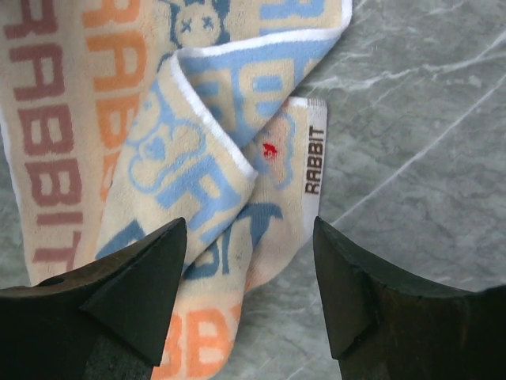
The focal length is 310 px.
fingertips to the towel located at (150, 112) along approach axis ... 0.06 meters
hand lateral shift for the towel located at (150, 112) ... left by 0.06 meters
